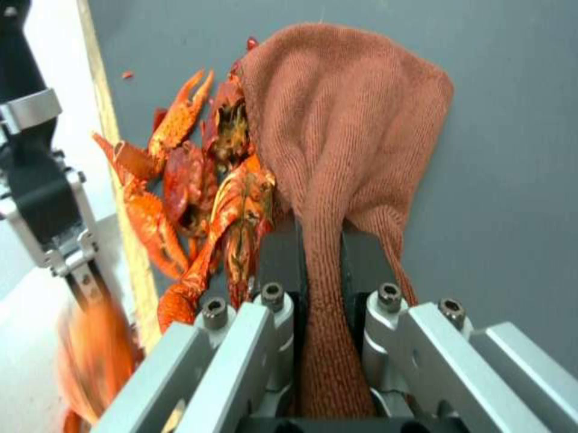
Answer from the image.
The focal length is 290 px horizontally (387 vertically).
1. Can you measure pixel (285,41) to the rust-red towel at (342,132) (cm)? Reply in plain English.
The Euclidean distance from pixel (285,41) to the rust-red towel at (342,132) measures 6.1 centimetres.
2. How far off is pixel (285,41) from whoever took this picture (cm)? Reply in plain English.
Measured from the camera, pixel (285,41) is 16.9 centimetres away.
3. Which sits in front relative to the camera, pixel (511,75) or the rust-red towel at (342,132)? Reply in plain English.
Out of pixel (511,75) and the rust-red towel at (342,132), closest to the camera is the rust-red towel at (342,132).
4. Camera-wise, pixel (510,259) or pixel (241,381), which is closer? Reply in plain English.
Looking at pixel (510,259) and pixel (241,381), what sits nearer the lens is pixel (241,381).
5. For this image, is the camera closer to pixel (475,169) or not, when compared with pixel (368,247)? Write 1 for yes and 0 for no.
0
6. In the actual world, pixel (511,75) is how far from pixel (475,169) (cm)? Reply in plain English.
The vector from pixel (511,75) to pixel (475,169) has a length of 8.2 centimetres.
